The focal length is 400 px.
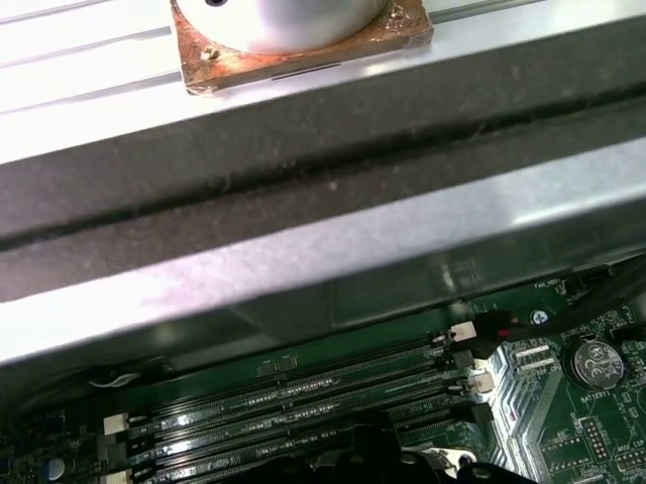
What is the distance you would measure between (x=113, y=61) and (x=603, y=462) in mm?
340

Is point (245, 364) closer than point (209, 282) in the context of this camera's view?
No

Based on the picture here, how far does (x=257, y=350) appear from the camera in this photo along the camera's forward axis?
17.7cm

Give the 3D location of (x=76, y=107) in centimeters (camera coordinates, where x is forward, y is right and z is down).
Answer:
(24.6, -15.4, -8.7)

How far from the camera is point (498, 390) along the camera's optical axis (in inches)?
6.68

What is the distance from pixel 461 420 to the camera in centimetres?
16.6

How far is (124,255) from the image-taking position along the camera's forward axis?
3.5cm

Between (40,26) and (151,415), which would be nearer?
(151,415)

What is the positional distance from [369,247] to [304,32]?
23.2 cm

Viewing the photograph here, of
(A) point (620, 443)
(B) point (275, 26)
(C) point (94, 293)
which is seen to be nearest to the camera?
(C) point (94, 293)

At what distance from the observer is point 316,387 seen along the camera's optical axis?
0.562 ft

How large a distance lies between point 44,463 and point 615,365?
0.243m

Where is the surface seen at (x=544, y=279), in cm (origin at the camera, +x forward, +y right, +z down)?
(18.3, 10.2, 1.5)

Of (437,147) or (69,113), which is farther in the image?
(69,113)

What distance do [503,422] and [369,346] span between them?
0.207 ft

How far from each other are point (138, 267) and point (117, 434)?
15.2cm

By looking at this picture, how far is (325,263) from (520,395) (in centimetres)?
17.0

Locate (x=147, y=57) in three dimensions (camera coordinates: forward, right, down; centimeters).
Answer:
(25.7, -11.4, -12.3)

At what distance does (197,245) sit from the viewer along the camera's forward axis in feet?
0.117

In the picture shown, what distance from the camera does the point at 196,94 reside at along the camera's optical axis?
0.801 feet

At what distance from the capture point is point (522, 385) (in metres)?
0.170

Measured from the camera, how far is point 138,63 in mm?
256

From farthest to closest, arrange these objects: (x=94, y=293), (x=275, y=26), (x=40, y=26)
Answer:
(x=40, y=26)
(x=275, y=26)
(x=94, y=293)
